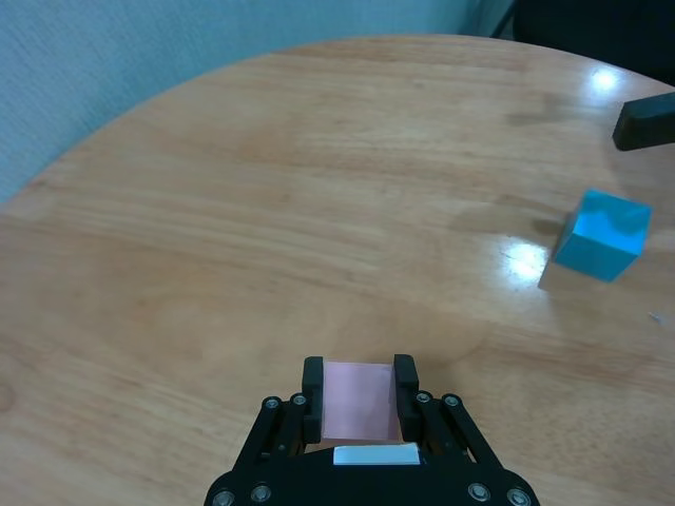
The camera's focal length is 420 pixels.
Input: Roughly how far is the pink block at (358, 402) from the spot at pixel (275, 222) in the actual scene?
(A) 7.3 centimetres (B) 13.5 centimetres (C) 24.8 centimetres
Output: (B) 13.5 centimetres
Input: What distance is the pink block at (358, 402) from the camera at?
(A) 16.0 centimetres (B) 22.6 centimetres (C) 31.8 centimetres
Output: (A) 16.0 centimetres
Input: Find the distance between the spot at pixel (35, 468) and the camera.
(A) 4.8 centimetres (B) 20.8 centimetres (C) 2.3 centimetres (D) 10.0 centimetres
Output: (B) 20.8 centimetres
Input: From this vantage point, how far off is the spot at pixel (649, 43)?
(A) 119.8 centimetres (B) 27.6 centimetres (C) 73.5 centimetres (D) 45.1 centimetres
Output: (C) 73.5 centimetres
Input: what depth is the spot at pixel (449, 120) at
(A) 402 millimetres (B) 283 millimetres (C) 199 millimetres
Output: (B) 283 millimetres
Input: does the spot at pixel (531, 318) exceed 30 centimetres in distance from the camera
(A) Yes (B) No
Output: (B) No
